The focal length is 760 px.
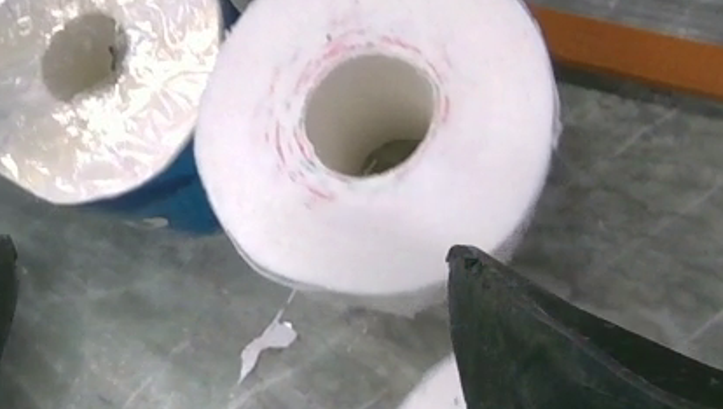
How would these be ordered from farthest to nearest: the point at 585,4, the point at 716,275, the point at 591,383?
the point at 585,4 → the point at 716,275 → the point at 591,383

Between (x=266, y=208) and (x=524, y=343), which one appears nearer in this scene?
(x=524, y=343)

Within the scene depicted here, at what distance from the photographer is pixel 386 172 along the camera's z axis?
24.3 cm

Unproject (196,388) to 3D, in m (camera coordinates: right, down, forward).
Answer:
(-0.077, 0.085, 0.346)

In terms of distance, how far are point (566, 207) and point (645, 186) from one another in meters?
0.032

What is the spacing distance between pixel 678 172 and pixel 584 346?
0.256 meters

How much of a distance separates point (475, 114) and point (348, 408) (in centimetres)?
16.1

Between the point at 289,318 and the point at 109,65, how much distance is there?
0.459 feet

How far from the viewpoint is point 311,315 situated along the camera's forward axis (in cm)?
34.3

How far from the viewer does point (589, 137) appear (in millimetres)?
337

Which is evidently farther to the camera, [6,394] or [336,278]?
[6,394]

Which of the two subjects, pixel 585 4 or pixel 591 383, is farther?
pixel 585 4

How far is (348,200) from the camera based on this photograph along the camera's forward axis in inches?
9.05

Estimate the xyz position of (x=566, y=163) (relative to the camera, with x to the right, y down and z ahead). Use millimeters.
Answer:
(85, -18, 337)

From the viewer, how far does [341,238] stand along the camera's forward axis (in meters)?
0.228

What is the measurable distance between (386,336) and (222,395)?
0.080 meters

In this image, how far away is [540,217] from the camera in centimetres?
33.5

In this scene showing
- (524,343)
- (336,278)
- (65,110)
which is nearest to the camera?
(524,343)

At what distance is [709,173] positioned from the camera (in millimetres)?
328

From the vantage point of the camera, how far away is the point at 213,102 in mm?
242

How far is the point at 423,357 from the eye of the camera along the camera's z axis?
13.12 inches

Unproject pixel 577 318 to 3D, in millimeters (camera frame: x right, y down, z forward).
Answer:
(29, 15, 108)

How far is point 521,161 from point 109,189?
13.7 centimetres
